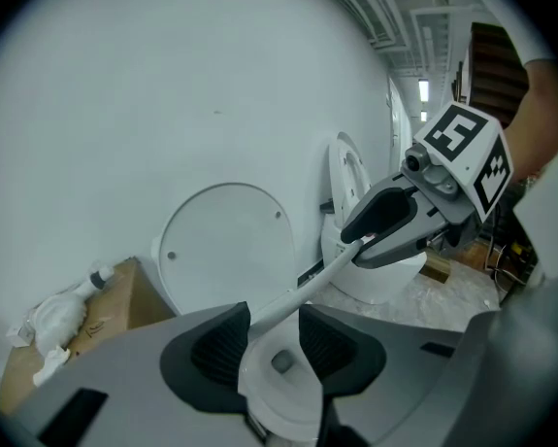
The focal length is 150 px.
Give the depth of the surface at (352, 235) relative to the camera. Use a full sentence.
In this image, the depth of the surface at (352, 235) is roughly 185 mm.
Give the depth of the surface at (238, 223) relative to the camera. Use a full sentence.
In this image, the depth of the surface at (238, 223) is roughly 328 mm.
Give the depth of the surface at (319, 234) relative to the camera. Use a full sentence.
In this image, the depth of the surface at (319, 234) is roughly 1021 mm.
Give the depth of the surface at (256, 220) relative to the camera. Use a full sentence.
In this image, the depth of the surface at (256, 220) is roughly 358 mm.
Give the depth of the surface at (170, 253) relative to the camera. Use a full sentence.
In this image, the depth of the surface at (170, 253) is roughly 239 mm.
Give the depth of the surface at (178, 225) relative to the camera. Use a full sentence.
In this image, the depth of the surface at (178, 225) is roughly 245 mm.
